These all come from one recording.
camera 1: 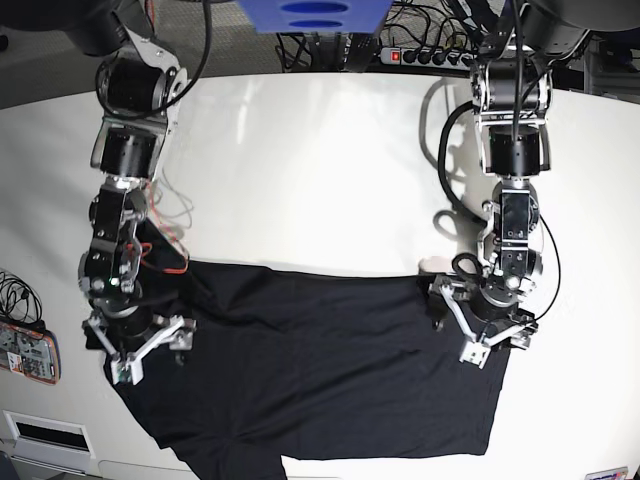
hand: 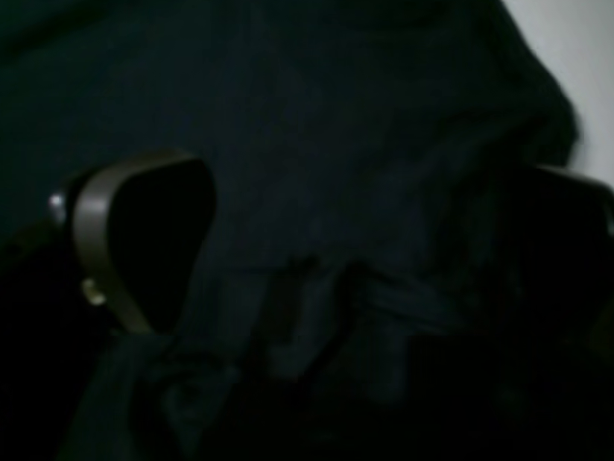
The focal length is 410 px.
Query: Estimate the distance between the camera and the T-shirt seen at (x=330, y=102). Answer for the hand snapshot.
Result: About 25.3cm
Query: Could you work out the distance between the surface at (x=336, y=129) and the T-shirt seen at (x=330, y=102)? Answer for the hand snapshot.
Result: About 1.9cm
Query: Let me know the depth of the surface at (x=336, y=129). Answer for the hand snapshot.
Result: About 24.7cm
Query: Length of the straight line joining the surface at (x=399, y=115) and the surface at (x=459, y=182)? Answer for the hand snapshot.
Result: About 5.7cm
